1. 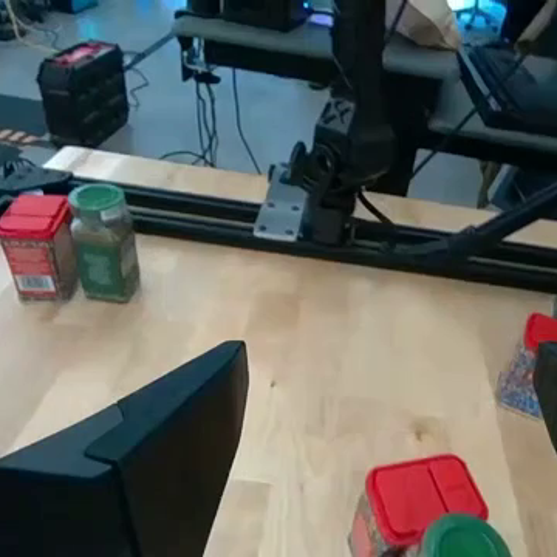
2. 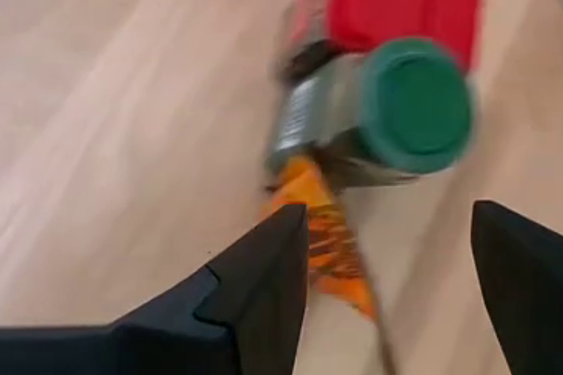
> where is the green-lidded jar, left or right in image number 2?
right
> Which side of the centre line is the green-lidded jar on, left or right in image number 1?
left
